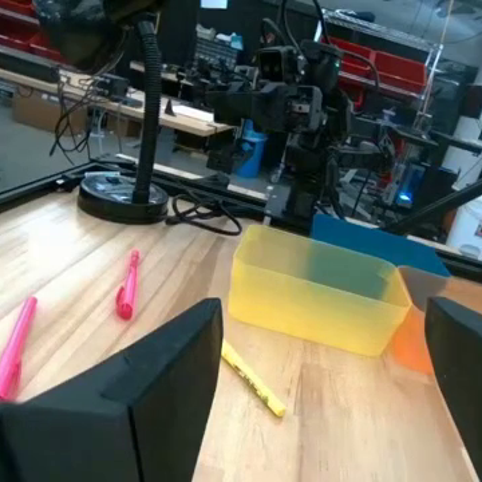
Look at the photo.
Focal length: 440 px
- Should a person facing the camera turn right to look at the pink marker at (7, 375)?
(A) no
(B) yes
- B
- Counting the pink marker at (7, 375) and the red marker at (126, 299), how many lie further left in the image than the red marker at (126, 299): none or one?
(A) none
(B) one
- B
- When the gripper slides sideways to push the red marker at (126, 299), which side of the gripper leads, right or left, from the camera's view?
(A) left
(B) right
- A
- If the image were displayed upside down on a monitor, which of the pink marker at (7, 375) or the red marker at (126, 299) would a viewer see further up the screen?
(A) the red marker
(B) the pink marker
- B
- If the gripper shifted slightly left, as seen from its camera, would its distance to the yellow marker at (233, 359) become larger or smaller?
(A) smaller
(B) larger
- A
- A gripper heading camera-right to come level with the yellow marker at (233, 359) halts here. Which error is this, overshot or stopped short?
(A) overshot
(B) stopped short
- A
